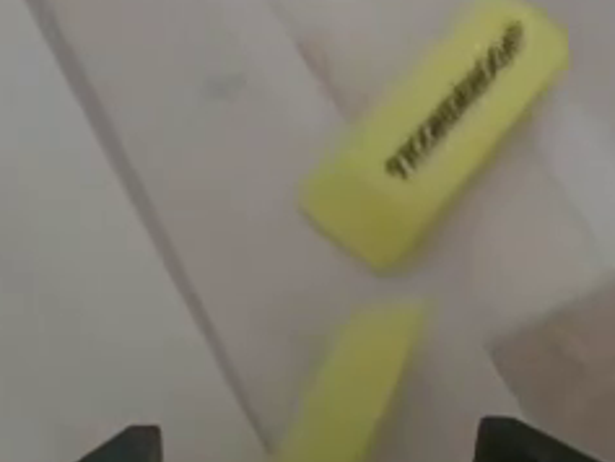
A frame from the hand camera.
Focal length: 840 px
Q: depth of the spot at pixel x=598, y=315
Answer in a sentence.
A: The estimated depth of the spot at pixel x=598, y=315 from the camera is 15.9 centimeters.
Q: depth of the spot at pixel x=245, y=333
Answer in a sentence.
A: The estimated depth of the spot at pixel x=245, y=333 from the camera is 14.7 centimeters.
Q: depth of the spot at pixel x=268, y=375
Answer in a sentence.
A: The estimated depth of the spot at pixel x=268, y=375 from the camera is 14.4 centimeters.
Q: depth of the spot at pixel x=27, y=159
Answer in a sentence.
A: The estimated depth of the spot at pixel x=27, y=159 from the camera is 15.4 centimeters.
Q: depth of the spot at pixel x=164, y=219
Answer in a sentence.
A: The estimated depth of the spot at pixel x=164, y=219 from the camera is 15.4 centimeters.
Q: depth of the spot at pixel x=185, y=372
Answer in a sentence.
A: The estimated depth of the spot at pixel x=185, y=372 from the camera is 14.2 centimeters.
